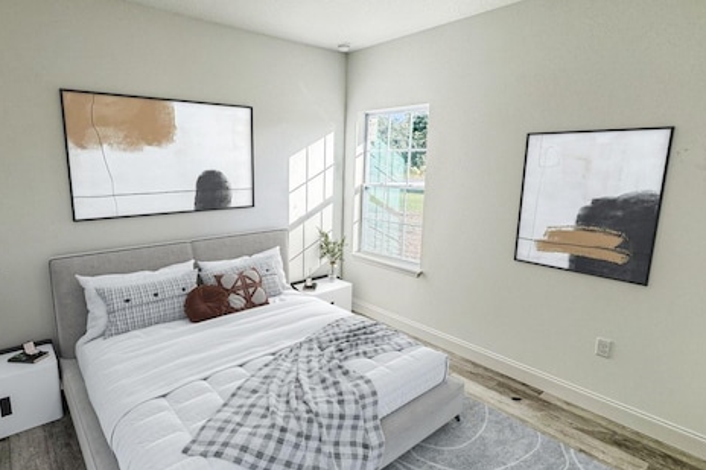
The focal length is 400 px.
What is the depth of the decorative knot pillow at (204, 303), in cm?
279.7
